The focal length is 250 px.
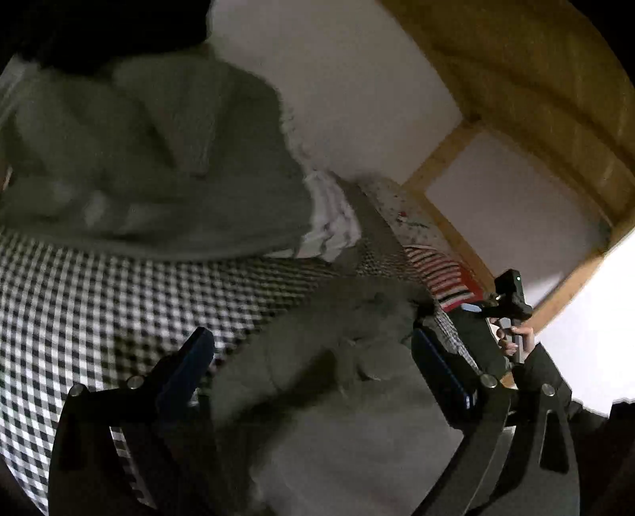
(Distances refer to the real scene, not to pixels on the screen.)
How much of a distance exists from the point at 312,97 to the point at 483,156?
1.069 metres

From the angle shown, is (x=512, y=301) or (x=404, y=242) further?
(x=404, y=242)

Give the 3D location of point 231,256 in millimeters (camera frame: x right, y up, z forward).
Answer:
(-134, 3, 367)

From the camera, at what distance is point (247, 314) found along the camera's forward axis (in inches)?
12.52

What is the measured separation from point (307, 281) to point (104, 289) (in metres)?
0.345

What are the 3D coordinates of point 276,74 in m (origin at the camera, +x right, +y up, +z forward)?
(-0.164, 0.752, 0.792)

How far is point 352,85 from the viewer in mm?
924

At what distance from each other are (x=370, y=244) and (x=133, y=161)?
2.501 feet

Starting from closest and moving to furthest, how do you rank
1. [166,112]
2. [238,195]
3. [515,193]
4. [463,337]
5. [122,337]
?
1. [122,337]
2. [166,112]
3. [238,195]
4. [463,337]
5. [515,193]

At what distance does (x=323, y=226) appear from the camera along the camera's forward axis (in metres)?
0.473

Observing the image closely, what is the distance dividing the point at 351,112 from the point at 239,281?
1.056m

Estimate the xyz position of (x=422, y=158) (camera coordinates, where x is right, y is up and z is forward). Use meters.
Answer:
(0.702, 0.668, 1.449)

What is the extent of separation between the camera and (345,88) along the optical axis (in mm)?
927

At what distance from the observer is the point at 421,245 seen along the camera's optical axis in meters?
1.045

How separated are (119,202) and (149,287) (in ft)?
0.386

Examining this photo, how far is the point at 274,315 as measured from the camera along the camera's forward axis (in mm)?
348

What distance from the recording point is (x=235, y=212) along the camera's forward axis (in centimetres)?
35.3

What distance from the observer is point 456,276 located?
3.076 ft

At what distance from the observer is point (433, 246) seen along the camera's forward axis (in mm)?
1047

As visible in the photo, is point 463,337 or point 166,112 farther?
point 463,337

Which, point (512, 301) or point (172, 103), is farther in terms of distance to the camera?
point (512, 301)

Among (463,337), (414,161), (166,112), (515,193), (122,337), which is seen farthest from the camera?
(414,161)

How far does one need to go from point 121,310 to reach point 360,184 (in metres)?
1.342
